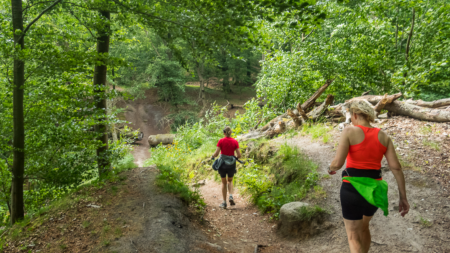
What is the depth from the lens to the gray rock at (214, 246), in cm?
438.7
